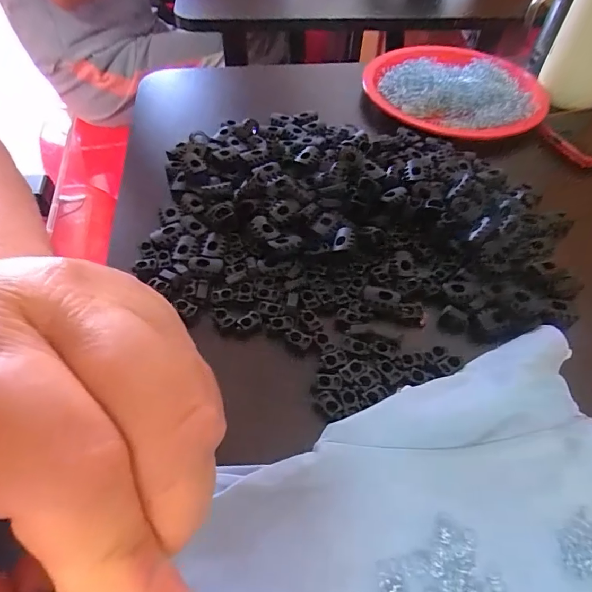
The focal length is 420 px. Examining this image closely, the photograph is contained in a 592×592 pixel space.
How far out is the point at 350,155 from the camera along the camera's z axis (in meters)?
0.301

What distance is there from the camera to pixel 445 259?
10.27 inches

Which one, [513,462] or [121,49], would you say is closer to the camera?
[513,462]

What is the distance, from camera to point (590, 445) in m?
0.194

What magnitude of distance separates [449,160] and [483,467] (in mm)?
213

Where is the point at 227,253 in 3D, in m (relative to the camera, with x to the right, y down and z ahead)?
(-0.043, -0.027, 0.267)

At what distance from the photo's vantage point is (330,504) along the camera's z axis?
0.606 feet

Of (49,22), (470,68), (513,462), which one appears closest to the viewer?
(513,462)

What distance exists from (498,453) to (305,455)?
90 millimetres

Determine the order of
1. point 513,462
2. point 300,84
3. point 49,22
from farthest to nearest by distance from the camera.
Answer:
point 49,22 → point 300,84 → point 513,462

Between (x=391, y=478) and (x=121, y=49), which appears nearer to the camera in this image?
(x=391, y=478)

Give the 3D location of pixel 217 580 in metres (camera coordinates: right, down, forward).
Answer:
(-0.031, 0.114, 0.168)

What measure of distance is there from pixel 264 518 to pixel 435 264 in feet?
0.560

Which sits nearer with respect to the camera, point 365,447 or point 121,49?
point 365,447

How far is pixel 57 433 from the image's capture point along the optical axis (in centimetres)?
7.0

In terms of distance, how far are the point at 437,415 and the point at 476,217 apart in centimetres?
13.6

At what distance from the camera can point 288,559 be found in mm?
174

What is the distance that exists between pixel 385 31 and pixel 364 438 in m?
0.494

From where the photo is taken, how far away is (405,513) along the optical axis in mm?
184

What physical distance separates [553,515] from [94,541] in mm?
191

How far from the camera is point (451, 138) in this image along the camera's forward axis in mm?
330

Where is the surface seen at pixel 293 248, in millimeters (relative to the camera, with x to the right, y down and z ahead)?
(-2, -29, 261)

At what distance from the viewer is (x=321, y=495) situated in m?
0.186
